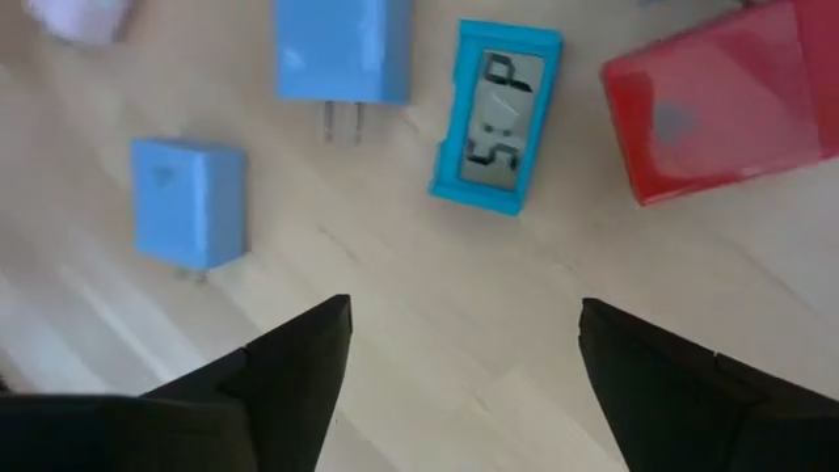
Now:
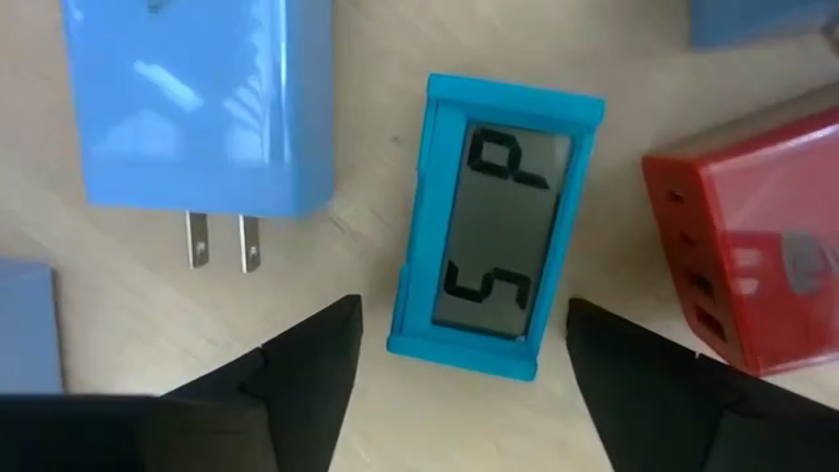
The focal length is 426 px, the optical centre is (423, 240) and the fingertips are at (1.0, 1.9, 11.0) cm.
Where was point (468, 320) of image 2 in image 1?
[481, 179]
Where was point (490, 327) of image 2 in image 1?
[495, 184]
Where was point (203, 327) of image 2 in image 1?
[325, 188]
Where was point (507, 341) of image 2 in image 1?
[504, 192]
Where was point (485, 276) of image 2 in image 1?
[491, 148]
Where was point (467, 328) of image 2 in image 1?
[480, 184]
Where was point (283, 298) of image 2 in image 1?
[373, 169]
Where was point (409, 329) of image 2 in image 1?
[443, 181]
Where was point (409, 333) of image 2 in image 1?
[443, 184]
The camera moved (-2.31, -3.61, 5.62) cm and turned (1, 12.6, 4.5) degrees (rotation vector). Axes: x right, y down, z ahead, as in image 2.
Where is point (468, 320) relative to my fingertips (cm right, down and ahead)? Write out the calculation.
Same point in image 1: (481, 179)
Lens distortion: small
Without the rotation = (481, 179) rotated by (-1, -12.6, -4.5) degrees = (382, 186)
Disparity in y = 186 - 320 = -134 px
Pixels from centre = 186 - 240 = -54 px
Depth = (focal length × move down - pixels from centre × move ahead) / disparity = (426 × (-3.61) - (-54) × 5.62) / (-134) = (-1537.86 - (-303.48)) / (-134) = -1234.38 / (-134) = 9.2 cm
Right of the camera = (x - centre x) × depth / focal length = (468 - 423) × 9.2 / 426 = 1.0 cm
Down from the camera = (y - centre y) × depth / focal length = (320 - 240) × 9.2 / 426 = 1.7 cm
From the fingertips = (right, down, depth) - fingertips = (1.0, 1.7, 9.2) - (1.0, 1.9, 11.0) = (0.0, -0.2, -1.8) cm
Would closing now pinch that exact spot? yes
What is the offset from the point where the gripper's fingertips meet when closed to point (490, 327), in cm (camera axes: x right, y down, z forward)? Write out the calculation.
Same point in image 1: (495, 184)
Lens distortion: small
Without the rotation = (495, 184) rotated by (-1, -12.6, -4.5) degrees = (396, 190)
Disparity in y = 190 - 327 = -137 px
Pixels from centre = 190 - 240 = -50 px
Depth = (focal length × move down - pixels from centre × move ahead) / disparity = (426 × (-3.61) - (-50) × 5.62) / (-137) = (-1537.86 - (-281)) / (-137) = -1256.86 / (-137) = 9.2 cm
Right of the camera = (x - centre x) × depth / focal length = (490 - 423) × 9.2 / 426 = 1.4 cm
Down from the camera = (y - centre y) × depth / focal length = (327 - 240) × 9.2 / 426 = 1.9 cm
From the fingertips = (right, down, depth) - fingertips = (1.4, 1.9, 9.2) - (1.0, 1.9, 11.0) = (0.4, 0.0, -1.8) cm
Would closing now pinch that exact spot? yes
